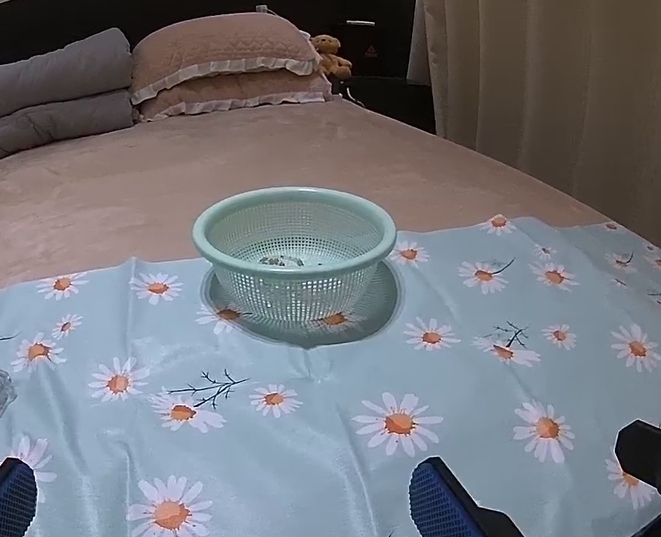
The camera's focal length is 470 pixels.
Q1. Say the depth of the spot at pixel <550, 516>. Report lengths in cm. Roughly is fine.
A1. 28 cm

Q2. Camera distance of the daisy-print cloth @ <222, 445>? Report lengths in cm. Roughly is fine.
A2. 31 cm

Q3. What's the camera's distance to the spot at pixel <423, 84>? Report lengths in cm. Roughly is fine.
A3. 193 cm

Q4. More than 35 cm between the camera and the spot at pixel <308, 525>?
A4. No

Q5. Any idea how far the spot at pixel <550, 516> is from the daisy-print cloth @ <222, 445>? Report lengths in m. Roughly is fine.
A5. 0.26 m

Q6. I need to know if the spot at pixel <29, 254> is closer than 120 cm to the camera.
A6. Yes

